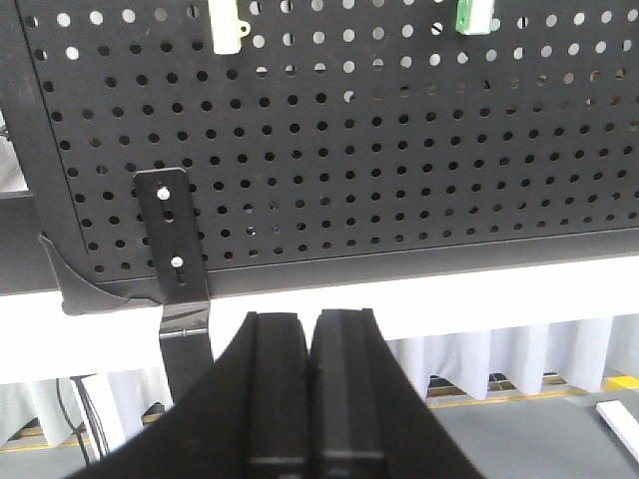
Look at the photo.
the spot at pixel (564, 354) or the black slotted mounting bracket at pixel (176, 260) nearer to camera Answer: That's the black slotted mounting bracket at pixel (176, 260).
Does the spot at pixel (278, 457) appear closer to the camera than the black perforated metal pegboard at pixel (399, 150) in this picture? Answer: yes
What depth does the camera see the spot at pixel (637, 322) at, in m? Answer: I'd say 1.303 metres.
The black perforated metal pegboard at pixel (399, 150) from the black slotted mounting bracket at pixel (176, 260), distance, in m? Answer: Roughly 0.154 metres in a straight line.
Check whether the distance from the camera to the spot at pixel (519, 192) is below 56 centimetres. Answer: yes
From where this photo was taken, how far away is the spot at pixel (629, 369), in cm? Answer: About 137.6 centimetres from the camera.
